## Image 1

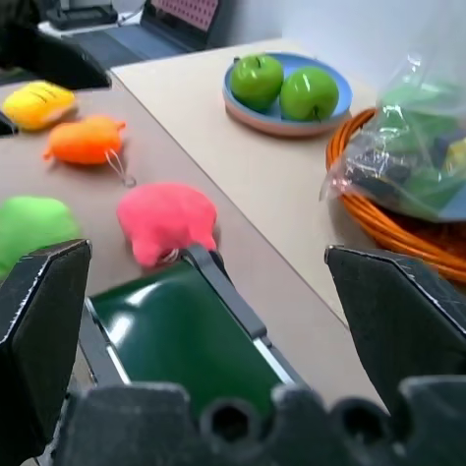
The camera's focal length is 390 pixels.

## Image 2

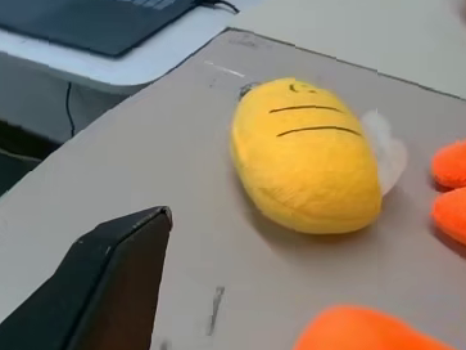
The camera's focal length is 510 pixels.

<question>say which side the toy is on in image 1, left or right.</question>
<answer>left</answer>
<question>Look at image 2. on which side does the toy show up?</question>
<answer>right</answer>
